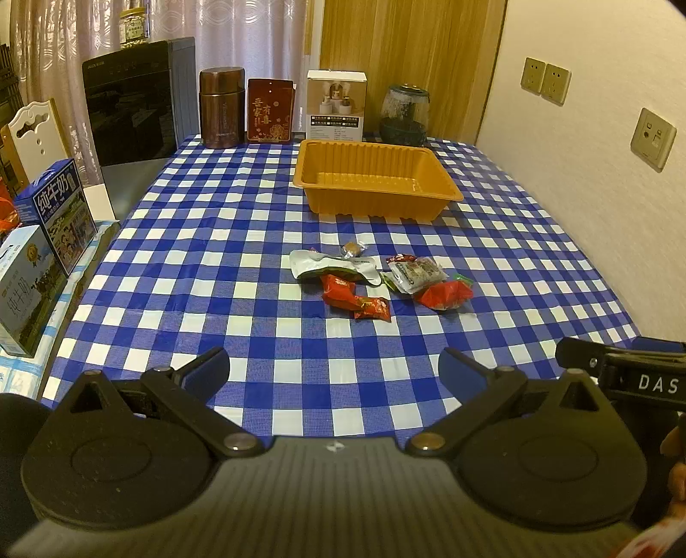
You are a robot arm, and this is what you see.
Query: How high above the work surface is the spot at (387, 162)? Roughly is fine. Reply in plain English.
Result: Its height is 3 cm.
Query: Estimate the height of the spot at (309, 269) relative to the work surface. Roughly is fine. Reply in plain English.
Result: Its height is 2 cm.
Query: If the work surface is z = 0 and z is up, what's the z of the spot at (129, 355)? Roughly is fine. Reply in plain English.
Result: It's 0 cm up.
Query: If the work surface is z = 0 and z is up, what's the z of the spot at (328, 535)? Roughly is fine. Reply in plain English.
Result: It's 23 cm up.
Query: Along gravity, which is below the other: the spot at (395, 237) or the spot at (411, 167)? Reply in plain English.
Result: The spot at (395, 237) is lower.
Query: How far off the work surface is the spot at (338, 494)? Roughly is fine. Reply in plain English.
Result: It's 23 cm up.
